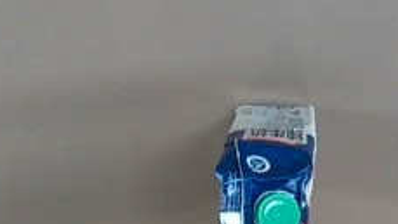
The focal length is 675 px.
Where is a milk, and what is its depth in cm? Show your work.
Position in the image: (267, 181)
Endpoints: (215, 180), (313, 182)
Span in the image = sqrt((313 - 215)**2 + (182 - 180)**2) = 98 px
Physical span ~ 7.1 cm
Depth = focal length * physical span / span in the image = 675 * 7.1 / 98 = 48.9 cm
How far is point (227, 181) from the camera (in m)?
0.47
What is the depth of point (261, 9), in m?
0.64
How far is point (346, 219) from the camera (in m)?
0.67
